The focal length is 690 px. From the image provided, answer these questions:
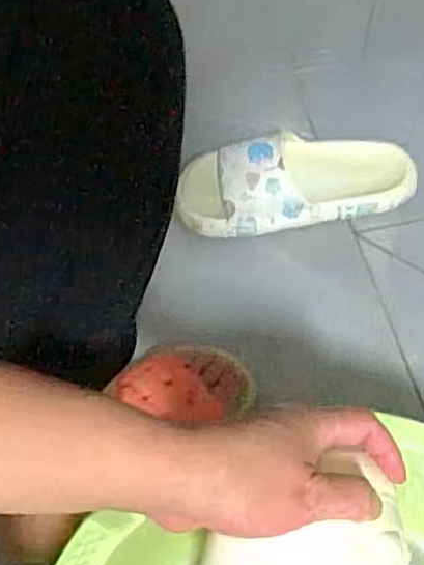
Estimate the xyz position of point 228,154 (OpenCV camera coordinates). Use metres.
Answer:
(0.018, -0.139, 0.739)

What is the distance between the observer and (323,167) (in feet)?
2.482

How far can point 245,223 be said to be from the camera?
723 mm

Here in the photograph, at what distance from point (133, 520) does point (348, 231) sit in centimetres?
41.6

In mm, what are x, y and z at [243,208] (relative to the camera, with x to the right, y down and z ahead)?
(33, -77, 714)

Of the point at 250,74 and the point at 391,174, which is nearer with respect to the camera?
the point at 391,174

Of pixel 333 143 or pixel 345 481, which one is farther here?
pixel 333 143

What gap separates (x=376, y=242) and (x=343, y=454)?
0.404m

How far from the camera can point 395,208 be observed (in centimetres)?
75.8

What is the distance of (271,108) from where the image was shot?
0.885 metres

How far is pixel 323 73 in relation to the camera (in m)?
0.865

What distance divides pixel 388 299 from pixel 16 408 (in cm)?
50.8

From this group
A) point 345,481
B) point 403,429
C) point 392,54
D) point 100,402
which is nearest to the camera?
point 100,402

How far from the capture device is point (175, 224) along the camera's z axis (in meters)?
0.725

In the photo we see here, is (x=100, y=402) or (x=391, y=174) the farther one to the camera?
(x=391, y=174)

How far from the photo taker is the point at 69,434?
299 millimetres

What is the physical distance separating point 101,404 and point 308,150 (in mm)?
516

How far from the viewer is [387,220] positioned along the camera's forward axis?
0.754 metres

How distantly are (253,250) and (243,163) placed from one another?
9.4 cm

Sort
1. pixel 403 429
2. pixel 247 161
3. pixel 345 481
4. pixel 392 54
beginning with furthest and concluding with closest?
pixel 392 54
pixel 247 161
pixel 403 429
pixel 345 481

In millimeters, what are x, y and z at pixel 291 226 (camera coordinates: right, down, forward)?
(86, -60, 733)

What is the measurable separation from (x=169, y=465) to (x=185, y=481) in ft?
0.033

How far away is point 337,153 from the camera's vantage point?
2.492 feet
